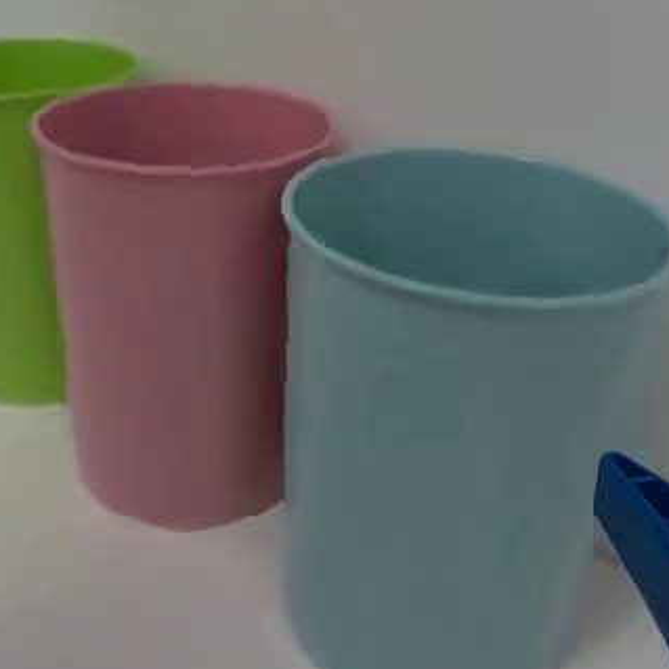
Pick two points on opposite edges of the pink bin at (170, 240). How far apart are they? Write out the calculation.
Physical size ≈ 26.5 cm
Opposite edges: (181, 84), (181, 527)
Size in the image = 527 - 84 = 443 px
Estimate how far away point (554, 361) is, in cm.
28.8
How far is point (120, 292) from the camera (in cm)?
41.5
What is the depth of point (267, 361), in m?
0.442
